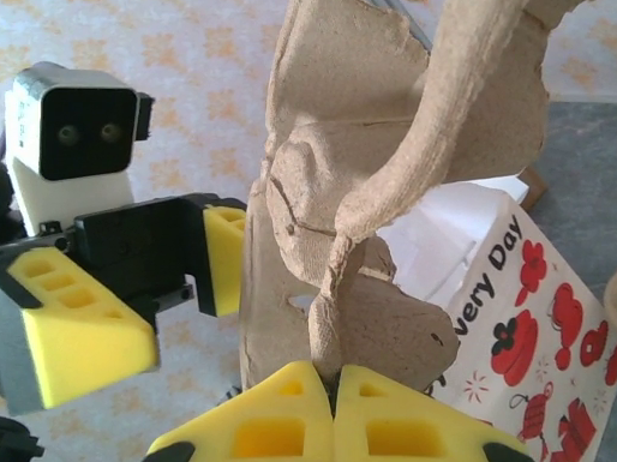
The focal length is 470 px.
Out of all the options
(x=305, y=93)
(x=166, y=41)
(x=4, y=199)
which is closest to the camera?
(x=305, y=93)

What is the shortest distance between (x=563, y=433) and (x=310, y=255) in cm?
40.2

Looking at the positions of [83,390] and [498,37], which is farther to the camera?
[83,390]

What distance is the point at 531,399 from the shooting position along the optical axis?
363 millimetres

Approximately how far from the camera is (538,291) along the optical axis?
357 millimetres

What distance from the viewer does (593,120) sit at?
0.638 metres

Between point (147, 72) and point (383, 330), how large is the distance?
697 millimetres

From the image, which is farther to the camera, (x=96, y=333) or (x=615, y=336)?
(x=615, y=336)

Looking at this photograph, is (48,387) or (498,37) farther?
(48,387)

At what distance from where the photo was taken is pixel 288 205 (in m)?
0.108

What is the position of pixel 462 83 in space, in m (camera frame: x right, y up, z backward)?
(0.023, 0.022, -0.067)

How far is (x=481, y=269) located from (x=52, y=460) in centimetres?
46.3

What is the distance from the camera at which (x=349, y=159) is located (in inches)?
4.15

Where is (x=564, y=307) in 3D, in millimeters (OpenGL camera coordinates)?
(215, -65, -382)

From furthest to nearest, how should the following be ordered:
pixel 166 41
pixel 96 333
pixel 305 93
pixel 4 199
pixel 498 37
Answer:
pixel 166 41 > pixel 4 199 > pixel 96 333 > pixel 305 93 > pixel 498 37

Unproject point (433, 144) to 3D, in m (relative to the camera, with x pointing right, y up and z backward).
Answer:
(0.020, 0.014, -0.073)

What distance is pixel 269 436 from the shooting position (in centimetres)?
7.2

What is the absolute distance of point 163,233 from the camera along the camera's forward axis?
0.803 feet

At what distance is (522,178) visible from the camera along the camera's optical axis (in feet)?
1.979

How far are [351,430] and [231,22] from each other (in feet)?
2.520

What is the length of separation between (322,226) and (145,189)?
70.0cm

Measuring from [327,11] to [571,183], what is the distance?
0.597 metres

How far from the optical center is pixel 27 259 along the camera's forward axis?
177 millimetres
